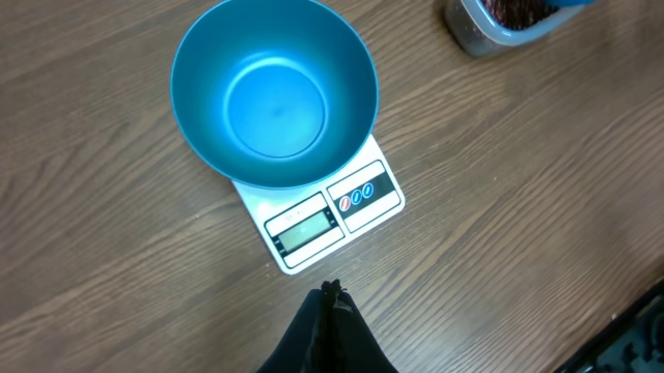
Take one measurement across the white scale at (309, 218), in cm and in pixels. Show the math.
Actual size ≈ 15.0 cm
Opposite edges: (259, 230), (386, 164)
Size in the image = √((386 − 259)² + (230 − 164)²) = 143 px
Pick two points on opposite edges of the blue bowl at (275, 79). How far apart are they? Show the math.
Actual size ≈ 16.6 cm
Opposite edges: (171, 94), (378, 94)
Size in the image = 378 − 171 = 207 px
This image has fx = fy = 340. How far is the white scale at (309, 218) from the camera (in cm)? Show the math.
Depth = focal length × actual size / size in the image = 340 × 15.0 / 143 = 35.7 cm
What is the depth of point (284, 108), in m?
0.34
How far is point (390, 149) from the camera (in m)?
0.39
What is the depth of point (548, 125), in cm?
43.0
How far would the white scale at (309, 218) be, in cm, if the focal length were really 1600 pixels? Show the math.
Depth = focal length × actual size / size in the image = 1600 × 15.0 / 143 = 167.8 cm
